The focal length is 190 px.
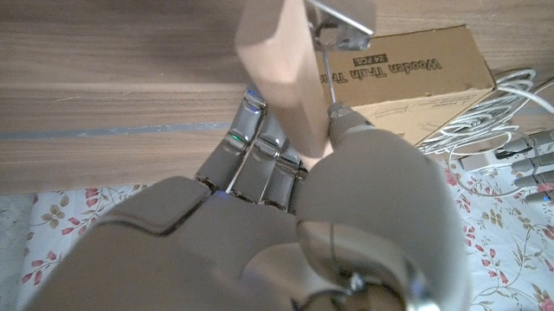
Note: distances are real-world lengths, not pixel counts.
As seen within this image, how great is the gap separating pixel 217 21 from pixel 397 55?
16.1cm

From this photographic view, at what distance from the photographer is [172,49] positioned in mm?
172

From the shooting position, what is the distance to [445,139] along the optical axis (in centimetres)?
41.1

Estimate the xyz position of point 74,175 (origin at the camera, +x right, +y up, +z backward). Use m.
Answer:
(-0.422, -0.026, -0.393)

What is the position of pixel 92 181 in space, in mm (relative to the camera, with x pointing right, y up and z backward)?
(-427, -41, -437)

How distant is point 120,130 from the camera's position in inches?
10.68

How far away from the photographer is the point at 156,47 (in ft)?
0.554

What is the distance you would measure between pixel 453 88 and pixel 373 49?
75mm

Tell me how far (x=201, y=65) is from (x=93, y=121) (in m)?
0.176

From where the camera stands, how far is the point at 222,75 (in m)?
0.207

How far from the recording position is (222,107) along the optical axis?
10.05 inches

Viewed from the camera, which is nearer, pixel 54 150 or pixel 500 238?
pixel 54 150

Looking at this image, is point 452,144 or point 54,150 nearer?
point 54,150

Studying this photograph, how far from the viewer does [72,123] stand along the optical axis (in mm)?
247

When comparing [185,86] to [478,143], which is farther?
[478,143]

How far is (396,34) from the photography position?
7.29 inches

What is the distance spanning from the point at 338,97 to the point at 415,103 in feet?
0.232
